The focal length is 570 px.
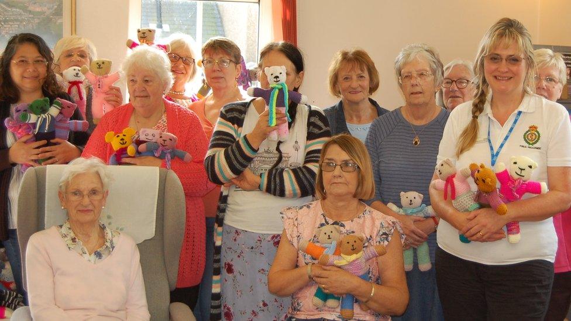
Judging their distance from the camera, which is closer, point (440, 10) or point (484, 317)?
point (484, 317)

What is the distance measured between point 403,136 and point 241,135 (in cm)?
79

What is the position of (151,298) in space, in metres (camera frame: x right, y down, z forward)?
(-0.54, 0.55, 2.30)

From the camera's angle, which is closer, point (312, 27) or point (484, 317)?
point (484, 317)

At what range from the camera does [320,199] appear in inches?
92.9

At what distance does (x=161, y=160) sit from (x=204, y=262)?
0.53 m

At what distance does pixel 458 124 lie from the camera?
2.32 metres

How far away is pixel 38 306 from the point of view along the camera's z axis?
6.86ft

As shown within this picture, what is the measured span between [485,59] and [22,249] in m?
1.94

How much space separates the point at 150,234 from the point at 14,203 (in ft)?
3.16

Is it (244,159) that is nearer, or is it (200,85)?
(244,159)

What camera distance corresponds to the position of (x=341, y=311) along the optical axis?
6.98 ft

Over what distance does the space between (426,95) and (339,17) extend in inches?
129

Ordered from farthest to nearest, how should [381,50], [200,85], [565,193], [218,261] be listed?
[381,50] > [200,85] > [218,261] > [565,193]

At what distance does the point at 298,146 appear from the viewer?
2.54 metres

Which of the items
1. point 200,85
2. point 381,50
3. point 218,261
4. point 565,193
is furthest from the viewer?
point 381,50

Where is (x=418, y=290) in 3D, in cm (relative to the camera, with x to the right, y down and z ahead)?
(62, 61, 268)

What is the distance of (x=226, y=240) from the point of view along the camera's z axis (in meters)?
2.52

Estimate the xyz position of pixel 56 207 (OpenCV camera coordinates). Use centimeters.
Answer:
(-90, 18, 226)

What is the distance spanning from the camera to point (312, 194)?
2535 millimetres

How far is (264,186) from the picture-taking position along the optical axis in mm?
2420

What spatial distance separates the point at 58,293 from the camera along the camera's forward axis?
215cm

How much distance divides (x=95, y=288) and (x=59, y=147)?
1.03m
